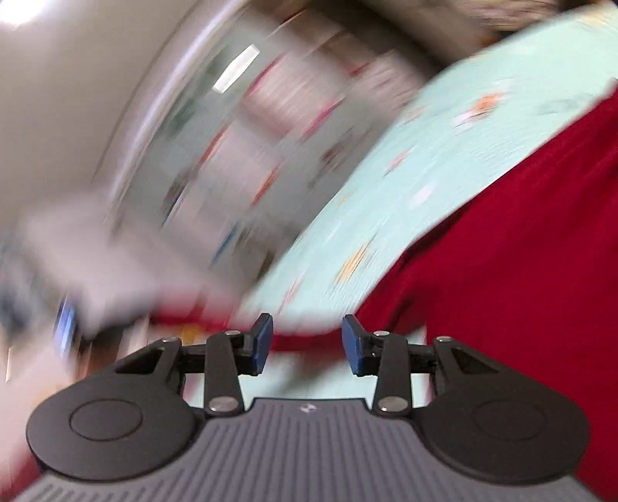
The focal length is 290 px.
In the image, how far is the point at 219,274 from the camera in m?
2.713

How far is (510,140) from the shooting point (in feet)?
1.162

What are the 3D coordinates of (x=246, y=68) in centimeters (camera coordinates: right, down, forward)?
(-53.2, -152.2, 197.3)

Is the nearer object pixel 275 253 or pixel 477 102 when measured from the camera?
pixel 477 102

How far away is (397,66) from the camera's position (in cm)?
186.1

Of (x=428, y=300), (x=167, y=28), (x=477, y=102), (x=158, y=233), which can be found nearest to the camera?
(x=428, y=300)

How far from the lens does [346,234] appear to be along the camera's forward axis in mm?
825

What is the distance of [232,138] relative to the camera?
2229 mm

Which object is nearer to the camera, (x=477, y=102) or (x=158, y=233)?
(x=477, y=102)

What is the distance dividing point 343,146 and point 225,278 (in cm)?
164.7

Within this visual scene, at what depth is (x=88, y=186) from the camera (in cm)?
226.6

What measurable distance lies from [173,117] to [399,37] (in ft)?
11.937

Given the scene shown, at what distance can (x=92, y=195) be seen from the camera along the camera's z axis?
222.7cm

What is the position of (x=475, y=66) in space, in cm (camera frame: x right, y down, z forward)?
(57.5, -65.4, 71.9)

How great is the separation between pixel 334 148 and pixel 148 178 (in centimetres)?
177.3

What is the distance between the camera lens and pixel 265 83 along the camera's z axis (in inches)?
79.52

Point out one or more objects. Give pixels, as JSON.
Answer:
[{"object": "mint bee-print bedspread", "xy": [406, 174]}]

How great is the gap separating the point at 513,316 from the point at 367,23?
16.159 ft
